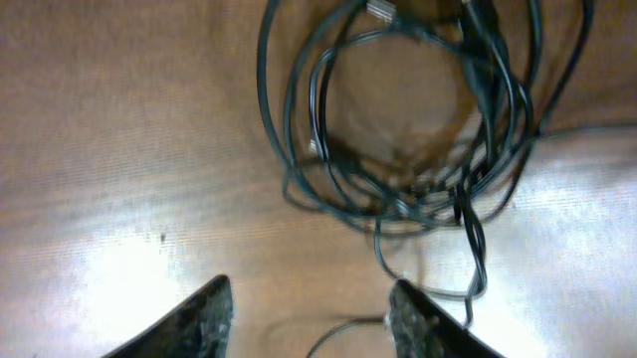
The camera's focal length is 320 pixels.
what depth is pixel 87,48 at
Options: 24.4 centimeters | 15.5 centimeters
15.5 centimeters
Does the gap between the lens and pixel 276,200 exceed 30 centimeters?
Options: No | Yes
No
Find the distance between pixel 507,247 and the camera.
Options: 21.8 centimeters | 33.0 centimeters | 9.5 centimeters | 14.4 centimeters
21.8 centimeters
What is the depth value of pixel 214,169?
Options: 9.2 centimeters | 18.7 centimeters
18.7 centimeters
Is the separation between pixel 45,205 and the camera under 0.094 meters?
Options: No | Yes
No
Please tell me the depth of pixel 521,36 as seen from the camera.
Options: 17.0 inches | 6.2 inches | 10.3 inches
6.2 inches
